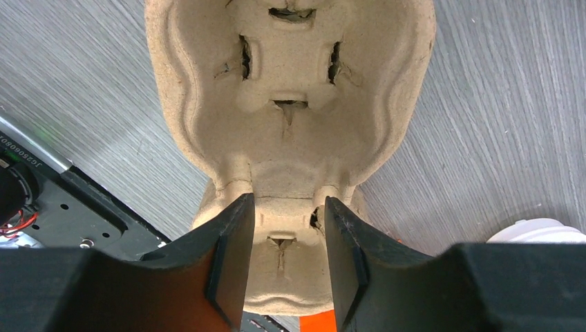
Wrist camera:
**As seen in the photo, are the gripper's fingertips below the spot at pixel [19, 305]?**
No

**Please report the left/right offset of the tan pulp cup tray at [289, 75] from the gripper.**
Right 1 millimetre

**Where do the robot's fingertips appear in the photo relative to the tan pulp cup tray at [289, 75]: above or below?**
Below

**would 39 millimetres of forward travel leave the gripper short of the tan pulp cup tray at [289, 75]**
Yes

